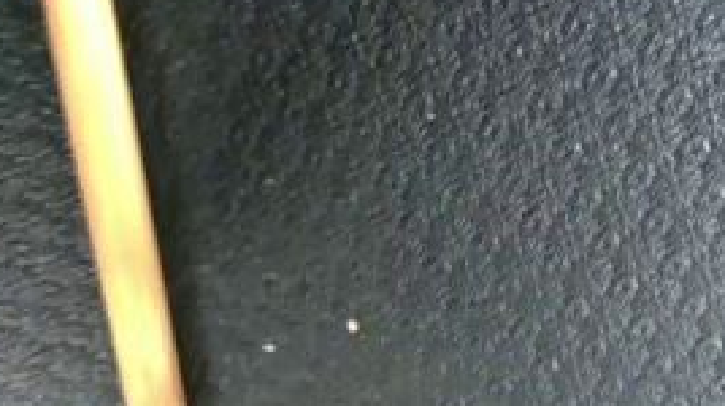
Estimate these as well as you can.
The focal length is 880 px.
In camera coordinates, the surface at (547, 44) has a depth of 10.8 cm.
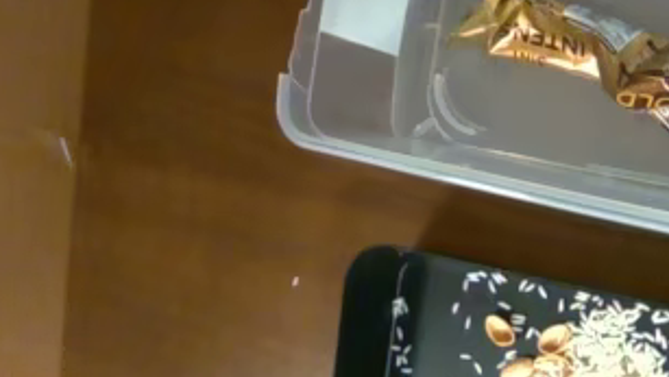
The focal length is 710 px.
In camera coordinates, the surface at (321, 197) has a depth of 42.6 cm.
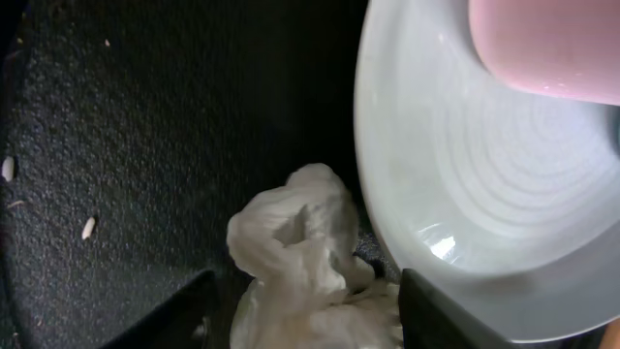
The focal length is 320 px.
In camera coordinates, the surface at (101, 229) has a depth of 9.6 cm.
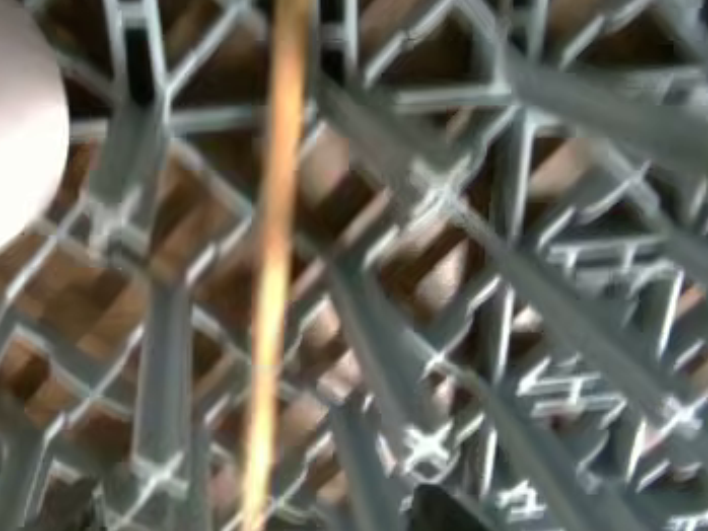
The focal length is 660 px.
In camera coordinates, the surface at (242, 27) has a depth of 17.0 cm.
